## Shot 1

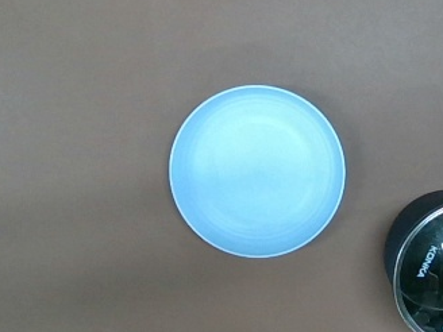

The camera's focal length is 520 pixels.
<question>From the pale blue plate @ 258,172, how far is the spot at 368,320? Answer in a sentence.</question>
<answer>In the real scene, the pale blue plate @ 258,172 and the spot at 368,320 are separated by 23.0 cm, point to point.</answer>
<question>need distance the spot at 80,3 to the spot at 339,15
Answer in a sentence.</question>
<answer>The spot at 80,3 and the spot at 339,15 are 29.3 cm apart.</answer>
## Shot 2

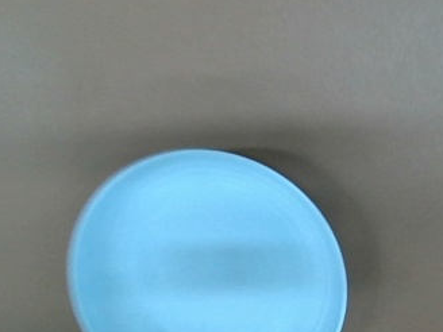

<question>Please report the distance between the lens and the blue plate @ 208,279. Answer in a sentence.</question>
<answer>The picture puts the blue plate @ 208,279 at a depth of 39.3 cm.</answer>
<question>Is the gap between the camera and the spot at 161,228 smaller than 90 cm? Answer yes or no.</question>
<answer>yes</answer>
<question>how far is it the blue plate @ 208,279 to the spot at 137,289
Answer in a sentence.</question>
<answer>The blue plate @ 208,279 and the spot at 137,289 are 5.6 cm apart.</answer>
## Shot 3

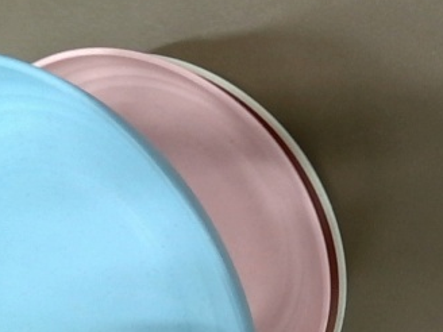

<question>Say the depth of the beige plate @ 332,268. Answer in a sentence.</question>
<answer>The camera's distance to the beige plate @ 332,268 comes out to 22.1 cm.</answer>
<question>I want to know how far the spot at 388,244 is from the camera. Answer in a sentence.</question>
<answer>The spot at 388,244 appears at a camera distance of 23.6 cm.</answer>
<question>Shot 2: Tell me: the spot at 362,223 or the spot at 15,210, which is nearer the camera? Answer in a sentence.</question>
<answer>Between the spot at 362,223 and the spot at 15,210, the one closer to the camera is the spot at 362,223.</answer>
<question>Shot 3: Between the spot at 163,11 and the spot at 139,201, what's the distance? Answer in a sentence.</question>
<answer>The real-world distance between the spot at 163,11 and the spot at 139,201 is approximately 11.9 cm.</answer>
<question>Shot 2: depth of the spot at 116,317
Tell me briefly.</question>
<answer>The depth at the spot at 116,317 is 40.4 cm.</answer>
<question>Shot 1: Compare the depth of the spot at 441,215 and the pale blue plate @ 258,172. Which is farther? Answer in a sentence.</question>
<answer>As for the spot at 441,215 and the pale blue plate @ 258,172, the farther away is the pale blue plate @ 258,172.</answer>
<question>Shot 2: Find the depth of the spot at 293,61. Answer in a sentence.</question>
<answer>The picture puts the spot at 293,61 at a depth of 36.1 cm.</answer>
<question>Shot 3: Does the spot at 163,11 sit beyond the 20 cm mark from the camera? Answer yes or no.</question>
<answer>yes</answer>
